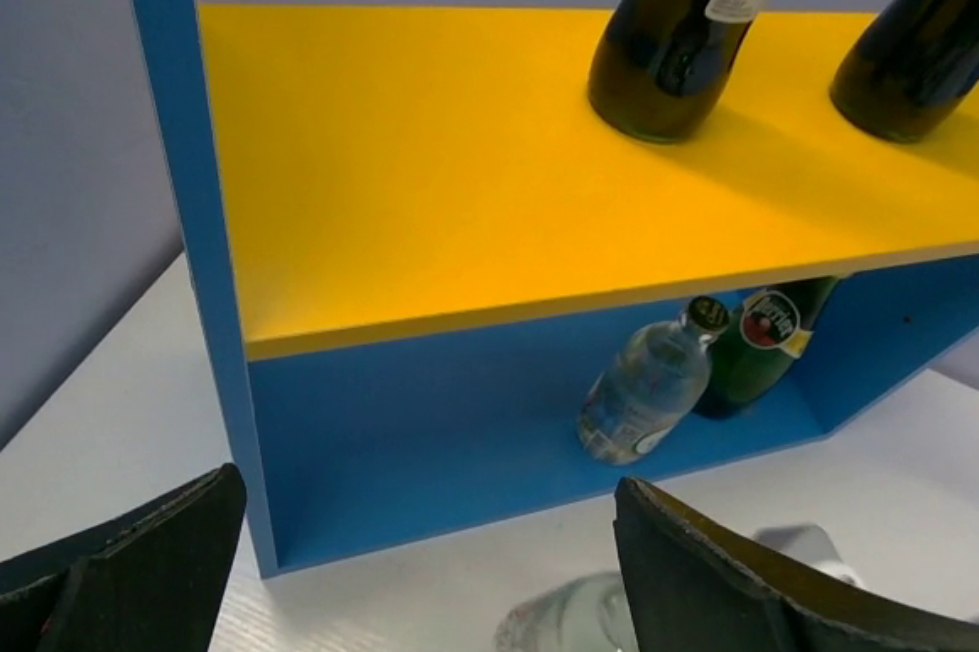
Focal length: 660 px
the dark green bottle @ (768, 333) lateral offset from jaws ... right: 0.237 m
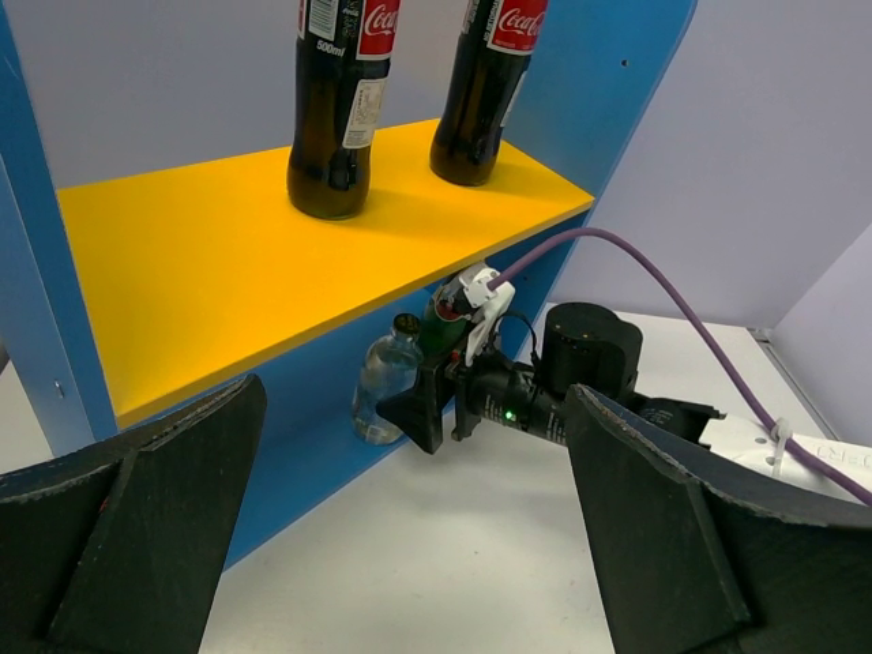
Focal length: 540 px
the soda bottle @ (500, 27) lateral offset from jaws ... right: 0.053 m
